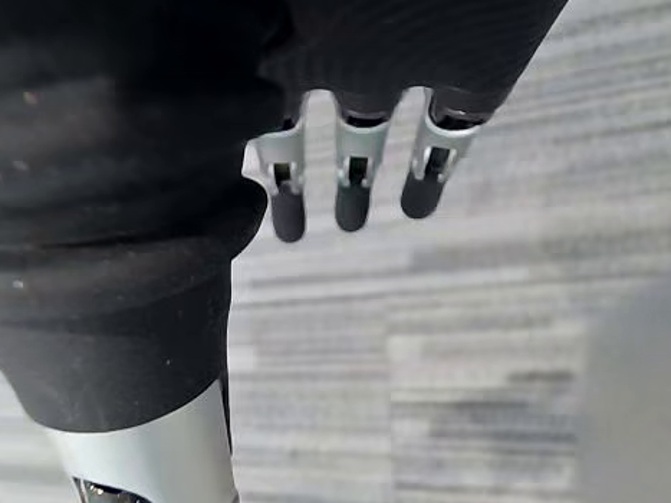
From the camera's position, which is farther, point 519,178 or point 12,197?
point 519,178

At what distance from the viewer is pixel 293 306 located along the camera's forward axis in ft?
1.989

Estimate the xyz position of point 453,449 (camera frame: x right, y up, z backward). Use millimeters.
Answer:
(145, -243, -513)

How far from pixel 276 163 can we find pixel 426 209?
0.254ft

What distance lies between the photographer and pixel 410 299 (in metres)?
0.563

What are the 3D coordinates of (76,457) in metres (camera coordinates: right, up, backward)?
(-0.043, -0.035, -0.069)

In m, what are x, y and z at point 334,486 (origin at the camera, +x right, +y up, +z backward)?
(-0.002, -0.310, -0.544)

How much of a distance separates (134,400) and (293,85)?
0.066m

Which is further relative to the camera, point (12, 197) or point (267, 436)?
point (267, 436)

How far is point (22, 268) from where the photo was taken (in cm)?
5.4

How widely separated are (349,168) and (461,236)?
421mm

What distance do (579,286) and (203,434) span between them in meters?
0.529

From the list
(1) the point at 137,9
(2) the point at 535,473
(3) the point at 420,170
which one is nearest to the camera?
(1) the point at 137,9

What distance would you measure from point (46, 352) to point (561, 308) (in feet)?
1.785

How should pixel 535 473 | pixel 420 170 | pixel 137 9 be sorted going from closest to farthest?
pixel 137 9
pixel 420 170
pixel 535 473

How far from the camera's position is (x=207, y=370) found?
76 millimetres

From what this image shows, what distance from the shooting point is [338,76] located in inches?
3.68

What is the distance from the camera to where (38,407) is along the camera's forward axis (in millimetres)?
66

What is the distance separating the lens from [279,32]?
68mm

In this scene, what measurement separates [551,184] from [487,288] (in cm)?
14.8

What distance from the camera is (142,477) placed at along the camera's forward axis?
0.072m

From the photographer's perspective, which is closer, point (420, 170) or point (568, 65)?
point (420, 170)

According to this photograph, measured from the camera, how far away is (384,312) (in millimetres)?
569
